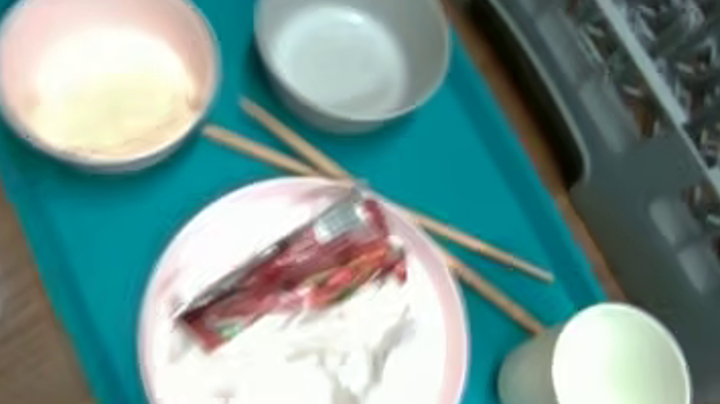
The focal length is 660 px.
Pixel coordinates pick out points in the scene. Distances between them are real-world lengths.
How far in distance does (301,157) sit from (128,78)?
0.378 feet

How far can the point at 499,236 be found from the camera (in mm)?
437

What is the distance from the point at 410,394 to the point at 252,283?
11.6cm

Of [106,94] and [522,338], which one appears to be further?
[522,338]

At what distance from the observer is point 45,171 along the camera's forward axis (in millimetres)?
379

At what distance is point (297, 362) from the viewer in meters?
0.373

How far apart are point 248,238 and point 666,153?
0.245 meters

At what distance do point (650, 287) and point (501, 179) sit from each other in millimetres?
116

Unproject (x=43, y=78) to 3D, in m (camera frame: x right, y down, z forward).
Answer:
(-0.182, -0.071, 0.372)

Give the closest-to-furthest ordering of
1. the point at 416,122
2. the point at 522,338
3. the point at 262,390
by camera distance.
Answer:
1. the point at 262,390
2. the point at 522,338
3. the point at 416,122

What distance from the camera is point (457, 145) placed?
0.452 meters

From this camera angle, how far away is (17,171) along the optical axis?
0.372 m

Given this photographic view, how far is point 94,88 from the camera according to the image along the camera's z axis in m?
0.388

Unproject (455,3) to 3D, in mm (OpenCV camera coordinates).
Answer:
(69, -145, 499)

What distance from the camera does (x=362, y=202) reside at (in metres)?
0.393

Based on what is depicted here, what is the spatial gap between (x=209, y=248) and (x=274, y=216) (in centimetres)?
4.3

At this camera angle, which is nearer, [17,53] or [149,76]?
[17,53]

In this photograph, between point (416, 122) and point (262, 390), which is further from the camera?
point (416, 122)

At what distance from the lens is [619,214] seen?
0.432m

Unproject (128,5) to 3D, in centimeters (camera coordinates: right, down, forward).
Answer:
(-13.6, -11.5, 38.7)

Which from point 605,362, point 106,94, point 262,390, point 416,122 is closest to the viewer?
point 605,362

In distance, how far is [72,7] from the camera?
1.233ft

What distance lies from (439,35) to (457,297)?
164 mm
